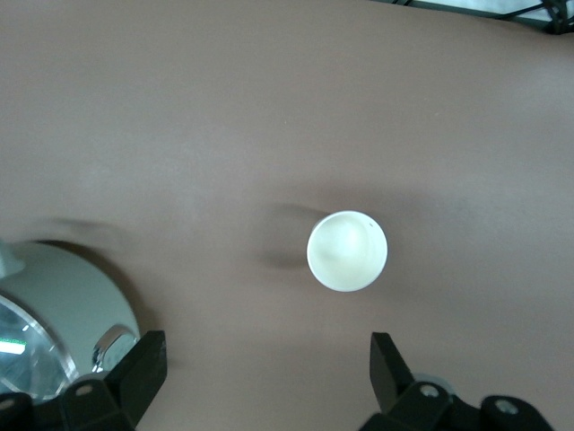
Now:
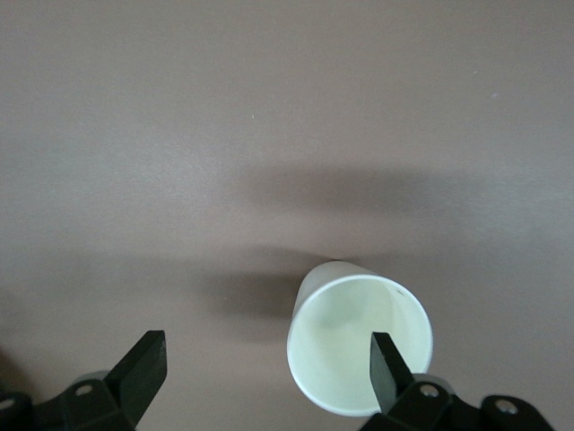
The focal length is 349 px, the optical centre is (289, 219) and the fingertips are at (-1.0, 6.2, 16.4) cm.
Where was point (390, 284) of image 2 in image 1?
[365, 218]
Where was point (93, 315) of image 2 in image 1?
[177, 247]
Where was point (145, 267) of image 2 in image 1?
[212, 215]
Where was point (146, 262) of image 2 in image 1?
[213, 212]
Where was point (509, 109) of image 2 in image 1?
[446, 125]
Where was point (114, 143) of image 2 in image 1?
[197, 135]
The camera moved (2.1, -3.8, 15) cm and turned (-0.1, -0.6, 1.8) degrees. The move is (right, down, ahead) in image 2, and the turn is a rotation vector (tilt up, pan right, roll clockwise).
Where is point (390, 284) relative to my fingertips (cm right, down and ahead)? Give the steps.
In image 1: (365, 218)
Lens distortion: small
Without the rotation = (365, 218) rotated by (0.1, 0.6, -1.8) degrees = (369, 215)
Shift in y = 215 - 284 = -69 px
Pixels from centre = 215 - 219 = -4 px
Depth = (focal length × move down - pixels from centre × move ahead) / shift = (349 × (-3.8) - (-4) × 15) / (-69) = (-1326.2 - (-60)) / (-69) = -1266.2 / (-69) = 18.4 cm
Right of the camera = (x - centre x) × depth / focal length = (390 - 289) × 18.4 / 349 = 5.3 cm
Down from the camera = (y - centre y) × depth / focal length = (284 - 219) × 18.4 / 349 = 3.4 cm
Offset = (right, down, depth) - fingertips = (5.3, 3.4, 18.4) - (-1.0, 6.2, 16.4) = (6.3, -2.8, 2.0) cm
Between the fingers? no
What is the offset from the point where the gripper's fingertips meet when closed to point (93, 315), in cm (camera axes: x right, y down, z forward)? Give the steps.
In image 1: (177, 247)
Lens distortion: small
Without the rotation = (177, 247) rotated by (0.1, 0.6, -1.8) degrees = (182, 250)
Shift in x = 182 - 93 = 89 px
Pixels from centre = 182 - 289 = -107 px
Depth = (focal length × move right - pixels from centre × move ahead) / shift = (349 × 2.1 - (-107) × 15) / 89 = (732.9 - (-1605)) / 89 = 2337.9 / 89 = 26.3 cm
Right of the camera ≈ -15.0 cm
Down from the camera ≈ 7.3 cm
Offset = (right, down, depth) - fingertips = (-15.0, 7.3, 26.3) - (-1.0, 6.2, 16.4) = (-14.0, 1.1, 9.9) cm
Between the fingers? no
